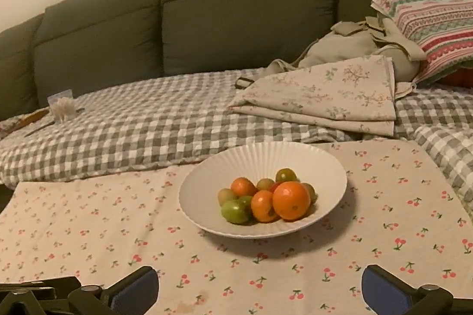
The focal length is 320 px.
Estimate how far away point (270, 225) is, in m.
0.361
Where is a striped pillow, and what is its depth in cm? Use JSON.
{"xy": [458, 26], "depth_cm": 53.2}
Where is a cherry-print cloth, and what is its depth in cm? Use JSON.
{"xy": [287, 295], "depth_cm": 30.1}
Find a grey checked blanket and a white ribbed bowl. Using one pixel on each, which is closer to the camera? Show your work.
Grey checked blanket: at (175, 119), depth ≈ 59.2 cm
White ribbed bowl: at (256, 160), depth ≈ 48.2 cm
Compare the depths: 48.2 < 59.2
Closer to the camera: white ribbed bowl
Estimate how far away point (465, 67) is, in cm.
54.7
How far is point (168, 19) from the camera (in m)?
0.964
